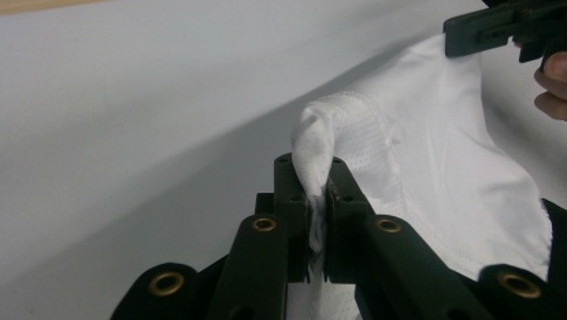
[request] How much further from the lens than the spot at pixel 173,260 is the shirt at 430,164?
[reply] 0.084 metres
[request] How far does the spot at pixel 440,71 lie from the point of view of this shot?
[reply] 0.224 metres
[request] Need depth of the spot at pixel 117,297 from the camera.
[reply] 0.107 metres
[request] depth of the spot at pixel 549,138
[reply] 0.304 metres
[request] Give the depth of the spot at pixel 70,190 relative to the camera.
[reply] 0.117 metres
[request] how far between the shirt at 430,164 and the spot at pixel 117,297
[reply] 0.194 metres
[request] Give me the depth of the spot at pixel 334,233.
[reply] 0.079 metres
